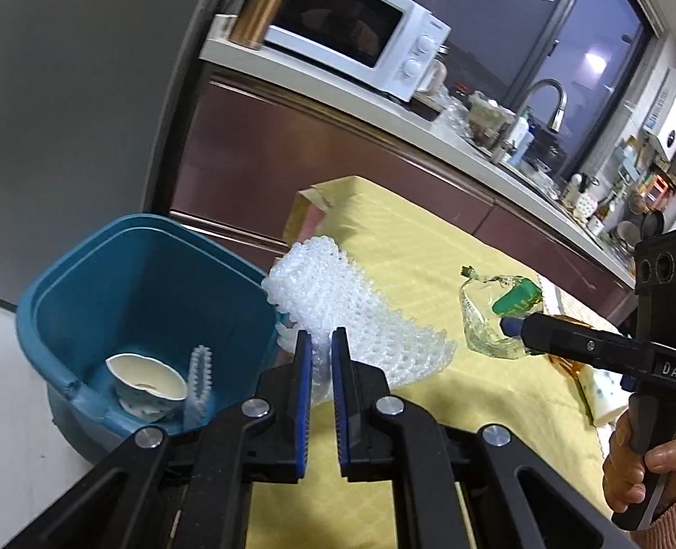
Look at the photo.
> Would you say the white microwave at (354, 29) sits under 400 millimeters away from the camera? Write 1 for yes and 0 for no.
0
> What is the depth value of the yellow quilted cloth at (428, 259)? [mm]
395 millimeters
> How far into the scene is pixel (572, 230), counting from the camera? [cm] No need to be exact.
95 centimeters
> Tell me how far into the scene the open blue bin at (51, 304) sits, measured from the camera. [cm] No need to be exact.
20 centimeters
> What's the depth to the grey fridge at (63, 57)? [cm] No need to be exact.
33 centimeters
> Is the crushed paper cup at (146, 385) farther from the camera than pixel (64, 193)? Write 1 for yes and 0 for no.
0
